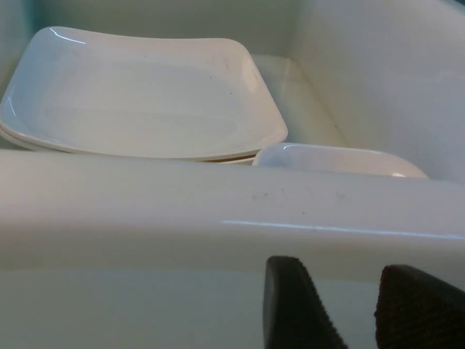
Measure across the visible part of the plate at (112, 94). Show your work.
Real size ≈ 22.5 cm
Edges: (8, 86), (274, 104)
Size in pixels = √((274 − 8)² + (104 − 86)²) = 267 px
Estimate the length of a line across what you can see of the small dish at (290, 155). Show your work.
Real size ≈ 10.0 cm
Edges: (258, 153), (415, 165)
Size in pixels = √((415 − 258)² + (165 − 153)²) = 157 px
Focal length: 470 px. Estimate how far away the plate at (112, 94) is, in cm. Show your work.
Distance = focal length × real size / size in pixels = 470 × 22.5 / 267 = 39.6 cm
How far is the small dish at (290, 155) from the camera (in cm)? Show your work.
Distance = focal length × real size / size in pixels = 470 × 10.0 / 157 = 29.9 cm
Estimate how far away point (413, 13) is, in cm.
34.9
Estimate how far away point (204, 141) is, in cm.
38.4
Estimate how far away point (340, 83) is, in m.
0.449
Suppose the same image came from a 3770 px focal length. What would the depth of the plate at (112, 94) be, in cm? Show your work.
Distance = focal length × real size / size in pixels = 3770 × 22.5 / 267 = 317.7 cm
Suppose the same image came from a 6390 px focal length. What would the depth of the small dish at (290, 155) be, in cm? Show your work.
Distance = focal length × real size / size in pixels = 6390 × 10.0 / 157 = 407.0 cm
